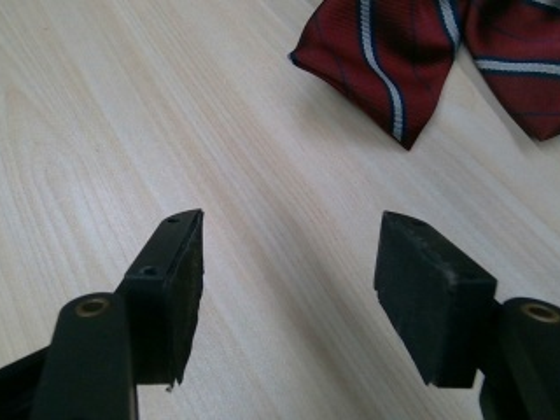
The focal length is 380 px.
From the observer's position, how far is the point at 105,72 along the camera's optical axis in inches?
7.19

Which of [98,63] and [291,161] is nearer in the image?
[291,161]

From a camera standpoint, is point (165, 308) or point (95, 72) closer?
point (165, 308)

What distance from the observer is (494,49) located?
0.159 meters

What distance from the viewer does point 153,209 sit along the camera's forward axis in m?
0.163

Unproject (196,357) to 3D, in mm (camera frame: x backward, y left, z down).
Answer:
(-147, 33, 58)

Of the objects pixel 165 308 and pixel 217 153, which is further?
pixel 217 153

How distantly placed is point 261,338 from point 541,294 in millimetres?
103

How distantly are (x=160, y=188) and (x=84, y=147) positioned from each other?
45 millimetres

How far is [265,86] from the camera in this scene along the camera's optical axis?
0.565 feet

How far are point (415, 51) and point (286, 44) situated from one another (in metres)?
0.057

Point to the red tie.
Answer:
(443, 53)

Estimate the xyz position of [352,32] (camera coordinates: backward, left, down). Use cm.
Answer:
(-15.2, -2.8, -7.0)

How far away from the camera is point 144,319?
0.068 meters

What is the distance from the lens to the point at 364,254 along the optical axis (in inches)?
5.94

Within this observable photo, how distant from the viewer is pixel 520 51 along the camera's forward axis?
0.158 metres

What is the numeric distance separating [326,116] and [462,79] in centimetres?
5.8

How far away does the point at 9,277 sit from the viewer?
0.162 metres
